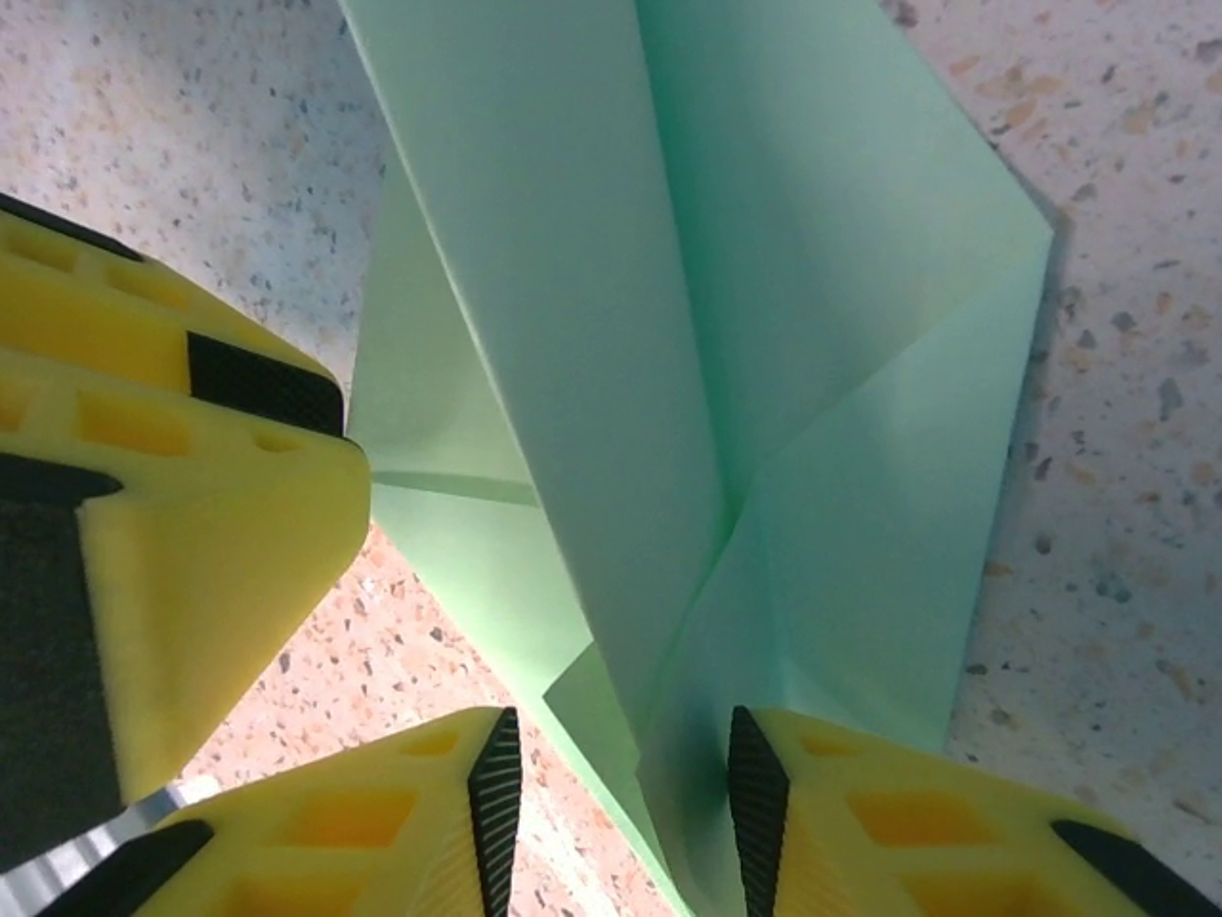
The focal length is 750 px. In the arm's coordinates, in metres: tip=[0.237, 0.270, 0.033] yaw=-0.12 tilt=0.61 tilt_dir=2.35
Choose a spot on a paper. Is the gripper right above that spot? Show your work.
Paper: at (764, 287)
Going straight down, the gripper lands at: (624, 743)
Error right in the image ≈ 0.010 m
Error up in the image ≈ 0.059 m
Image right, in the arm's axes = (cos(yaw), sin(yaw)) = (cos(-0.12), sin(-0.12)) = (0.993, -0.120)
Image up, in the arm's axes = (-sin(yaw), cos(yaw)) = (0.120, 0.993)
Move = error right × image right + error up × image up = 0.010 × (0.993, -0.120) + 0.059 × (0.120, 0.993) = (0.017, 0.057) m
Target = tip + move = (0.237, 0.270) + (0.017, 0.057) = (0.254, 0.327) m
Distance to move = √(0.017² + 0.057²) = 0.059 m
Lined up (within 0.02 m)? 0.059 ≥ 0.02, so no
